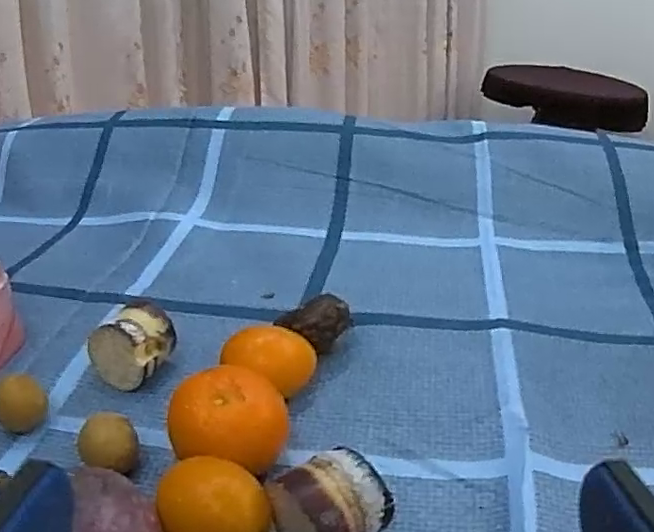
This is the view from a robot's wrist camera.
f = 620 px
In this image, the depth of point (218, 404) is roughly 8.5 inches.
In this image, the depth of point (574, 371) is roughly 11.1 inches.
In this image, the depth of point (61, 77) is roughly 47.2 inches.
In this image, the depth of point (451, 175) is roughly 17.6 inches.
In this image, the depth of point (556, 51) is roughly 94.1 inches.
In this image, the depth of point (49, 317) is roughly 13.2 inches.
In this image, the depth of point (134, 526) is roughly 6.4 inches.
